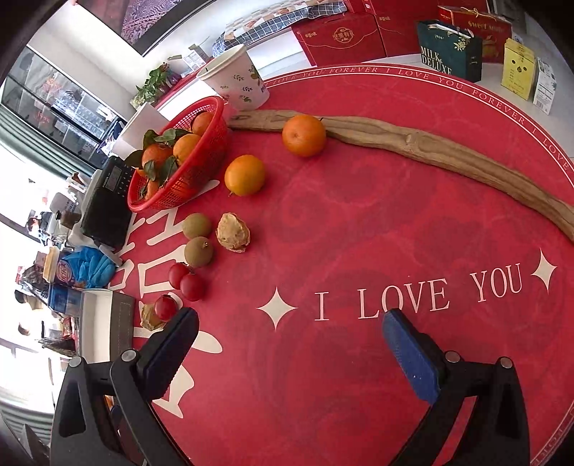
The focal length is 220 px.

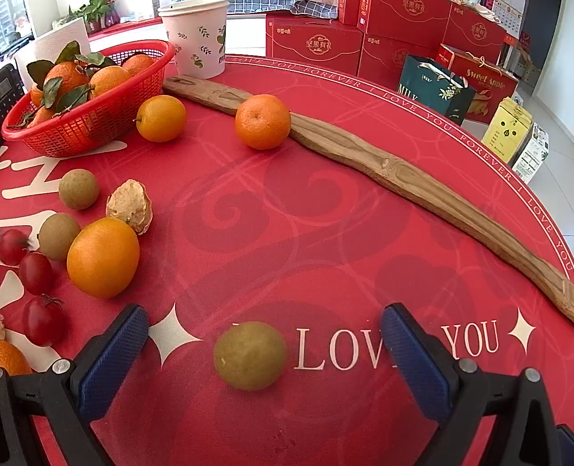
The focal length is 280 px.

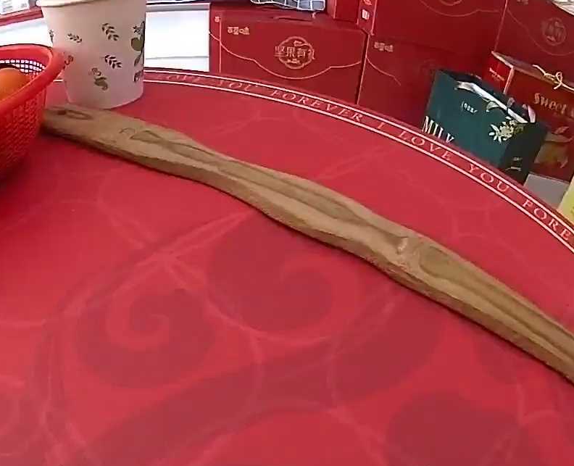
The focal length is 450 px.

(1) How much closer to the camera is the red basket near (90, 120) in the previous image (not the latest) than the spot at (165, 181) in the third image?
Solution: 6.4 centimetres
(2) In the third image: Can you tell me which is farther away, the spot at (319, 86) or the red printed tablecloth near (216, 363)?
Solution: the spot at (319, 86)
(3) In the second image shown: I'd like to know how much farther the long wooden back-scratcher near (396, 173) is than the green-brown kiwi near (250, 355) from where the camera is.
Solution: ~7.6 centimetres
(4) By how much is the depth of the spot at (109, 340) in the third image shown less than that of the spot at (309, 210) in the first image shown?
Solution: 2.8 centimetres
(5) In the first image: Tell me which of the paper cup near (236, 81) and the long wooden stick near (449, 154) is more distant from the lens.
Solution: the paper cup
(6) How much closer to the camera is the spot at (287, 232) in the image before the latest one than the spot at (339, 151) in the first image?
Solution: 2.5 centimetres
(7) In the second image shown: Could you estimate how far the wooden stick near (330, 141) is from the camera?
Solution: ~17.1 centimetres
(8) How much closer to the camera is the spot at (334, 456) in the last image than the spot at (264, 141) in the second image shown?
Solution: 4.8 centimetres
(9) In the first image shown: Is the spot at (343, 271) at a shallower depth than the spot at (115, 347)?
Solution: yes
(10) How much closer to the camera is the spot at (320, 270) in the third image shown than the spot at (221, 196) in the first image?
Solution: 4.1 centimetres
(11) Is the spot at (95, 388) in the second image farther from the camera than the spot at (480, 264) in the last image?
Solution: no
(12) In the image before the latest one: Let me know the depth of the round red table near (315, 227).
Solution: ~14.0 centimetres
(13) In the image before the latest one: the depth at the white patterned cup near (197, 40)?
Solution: ~19.7 centimetres
